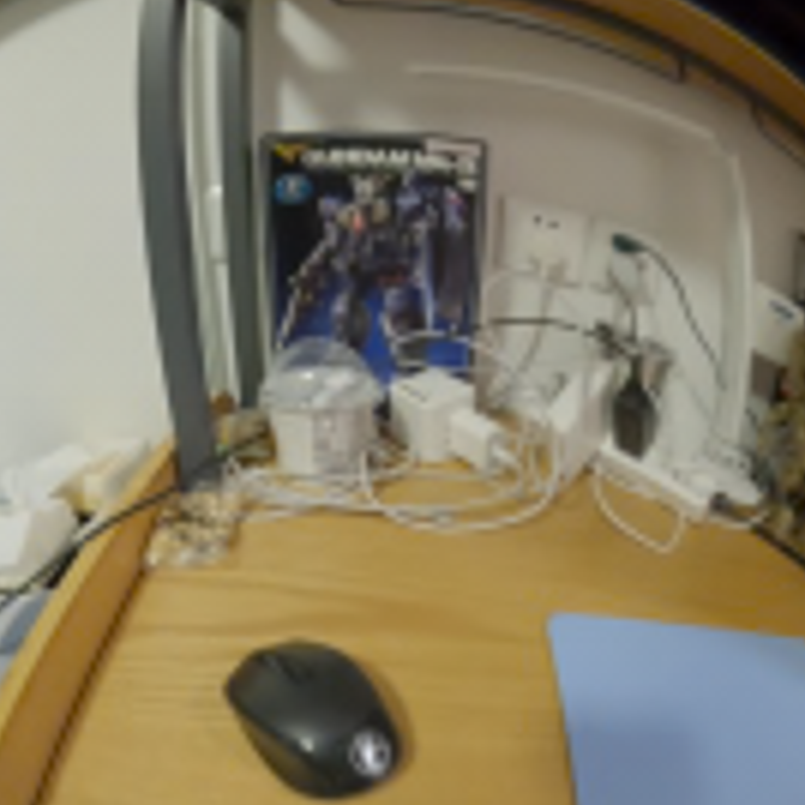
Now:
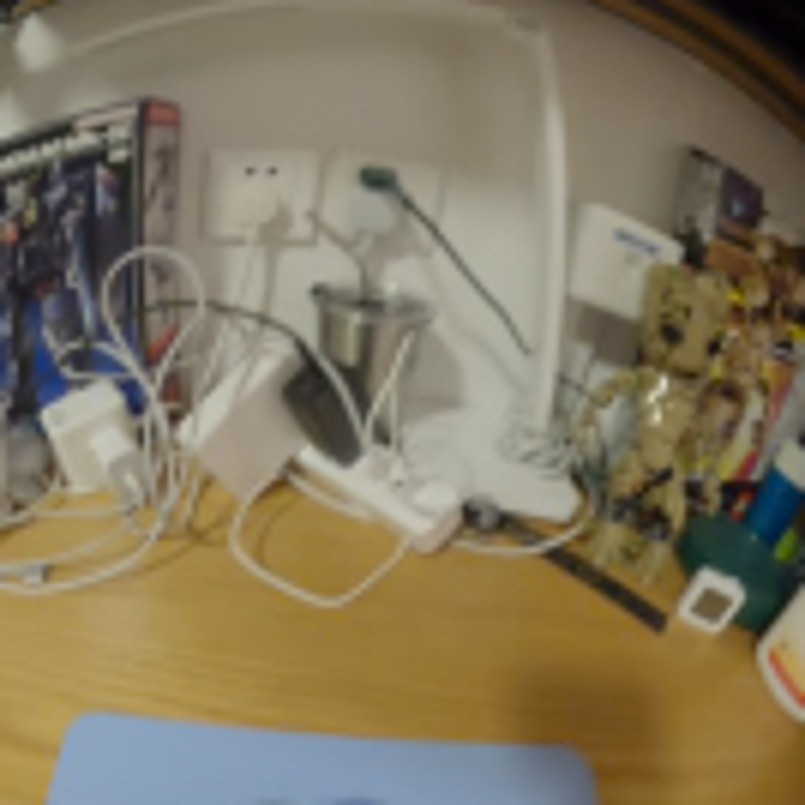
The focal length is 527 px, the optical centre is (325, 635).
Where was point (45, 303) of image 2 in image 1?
[387, 293]
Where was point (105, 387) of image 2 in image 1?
[440, 376]
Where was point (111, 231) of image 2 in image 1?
[458, 247]
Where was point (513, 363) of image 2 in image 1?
[706, 394]
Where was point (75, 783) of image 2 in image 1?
[572, 663]
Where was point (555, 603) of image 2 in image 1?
[769, 559]
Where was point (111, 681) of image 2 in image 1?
[558, 594]
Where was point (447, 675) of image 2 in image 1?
[739, 597]
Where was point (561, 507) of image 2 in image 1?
[753, 497]
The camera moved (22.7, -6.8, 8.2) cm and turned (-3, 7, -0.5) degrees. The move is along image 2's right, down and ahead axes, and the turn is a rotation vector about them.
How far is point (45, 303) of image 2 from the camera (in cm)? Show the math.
Same point in image 1: (387, 293)
Lens distortion: too large to triangulate
Depth: about 30.0 cm
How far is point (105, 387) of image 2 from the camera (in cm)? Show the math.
Same point in image 1: (440, 376)
Lens distortion: too large to triangulate
Depth: about 34.7 cm
